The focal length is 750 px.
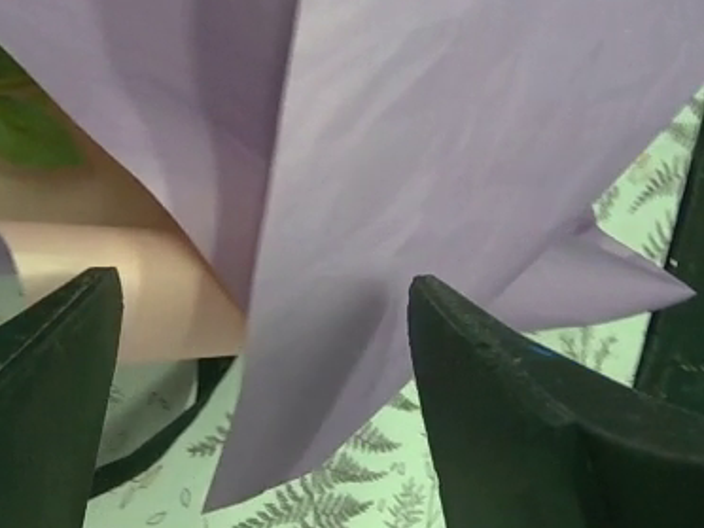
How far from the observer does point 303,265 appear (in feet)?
0.488

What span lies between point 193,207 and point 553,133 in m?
0.089

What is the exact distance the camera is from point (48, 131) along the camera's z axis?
0.661 ft

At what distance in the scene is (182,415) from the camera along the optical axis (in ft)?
0.853

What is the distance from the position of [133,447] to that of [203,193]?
131 mm

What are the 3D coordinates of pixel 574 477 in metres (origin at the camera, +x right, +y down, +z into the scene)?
(0.020, 0.020, 0.073)

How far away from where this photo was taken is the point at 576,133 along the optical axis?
0.621 ft

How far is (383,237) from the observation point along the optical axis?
0.158m

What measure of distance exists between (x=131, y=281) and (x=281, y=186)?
4.0 centimetres

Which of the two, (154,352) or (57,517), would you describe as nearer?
(57,517)

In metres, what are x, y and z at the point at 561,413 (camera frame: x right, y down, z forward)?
(0.022, 0.016, 0.083)

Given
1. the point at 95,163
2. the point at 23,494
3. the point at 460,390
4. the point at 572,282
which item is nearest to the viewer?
the point at 23,494

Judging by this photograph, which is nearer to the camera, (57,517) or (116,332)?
(57,517)

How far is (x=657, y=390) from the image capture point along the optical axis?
0.406 meters

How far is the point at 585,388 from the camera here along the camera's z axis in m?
0.092

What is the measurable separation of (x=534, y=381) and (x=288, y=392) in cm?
7.7

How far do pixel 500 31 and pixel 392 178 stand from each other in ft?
0.144

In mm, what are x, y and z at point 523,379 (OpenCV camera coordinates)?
(20, 14, 94)

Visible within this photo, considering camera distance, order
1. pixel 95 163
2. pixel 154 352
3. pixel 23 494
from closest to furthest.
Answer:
1. pixel 23 494
2. pixel 154 352
3. pixel 95 163

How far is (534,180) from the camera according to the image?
183 mm

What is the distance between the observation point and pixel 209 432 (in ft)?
0.886

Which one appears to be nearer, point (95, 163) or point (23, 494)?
point (23, 494)
